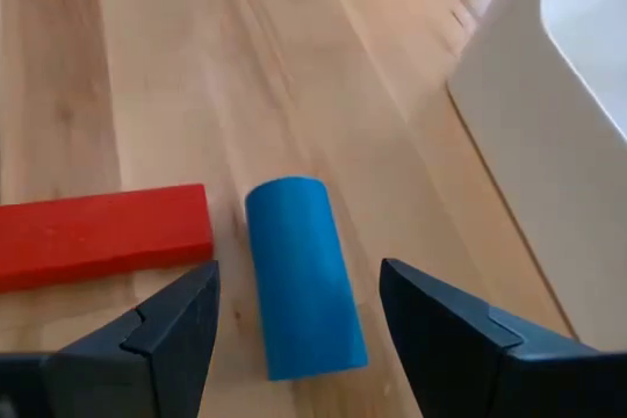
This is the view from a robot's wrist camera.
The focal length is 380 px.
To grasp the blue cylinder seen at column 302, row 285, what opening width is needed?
About 3.0 centimetres across.
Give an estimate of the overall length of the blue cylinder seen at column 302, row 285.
Roughly 6.3 centimetres.
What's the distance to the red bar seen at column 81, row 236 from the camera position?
12.3 centimetres, roughly.
